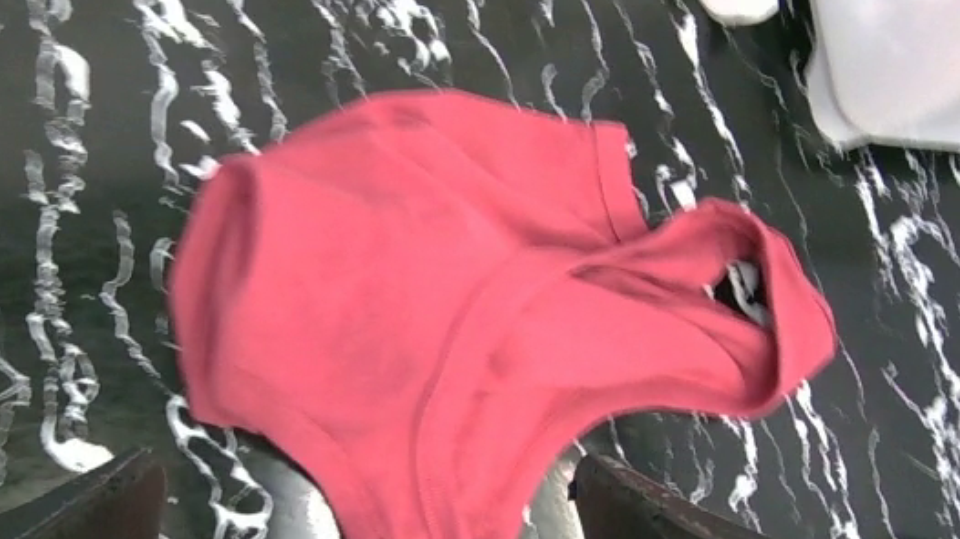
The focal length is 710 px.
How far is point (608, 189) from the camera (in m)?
0.40
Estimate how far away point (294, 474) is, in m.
0.34
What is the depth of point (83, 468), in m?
0.32
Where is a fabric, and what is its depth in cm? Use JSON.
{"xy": [422, 291], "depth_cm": 31.3}
